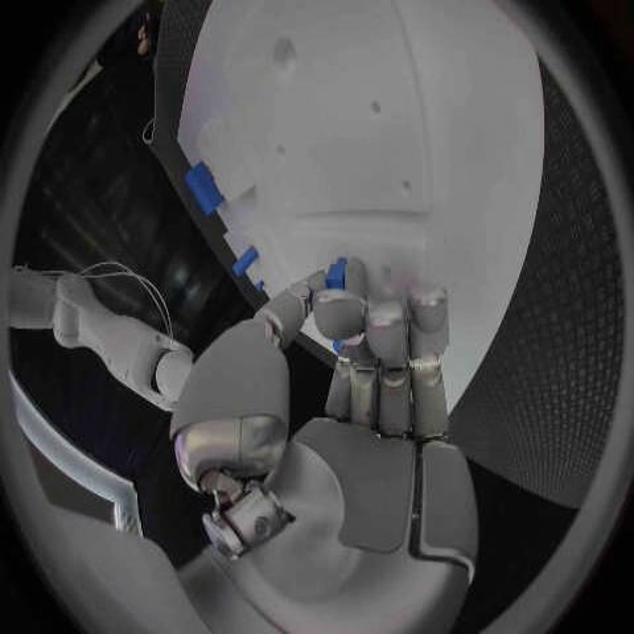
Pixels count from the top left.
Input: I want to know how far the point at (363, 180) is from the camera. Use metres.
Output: 0.082
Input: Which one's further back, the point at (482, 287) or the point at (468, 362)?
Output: point at (468, 362)
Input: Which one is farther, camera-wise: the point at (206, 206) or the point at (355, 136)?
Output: point at (206, 206)
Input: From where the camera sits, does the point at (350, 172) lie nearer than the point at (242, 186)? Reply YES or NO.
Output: YES
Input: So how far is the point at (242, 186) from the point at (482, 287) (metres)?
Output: 0.199
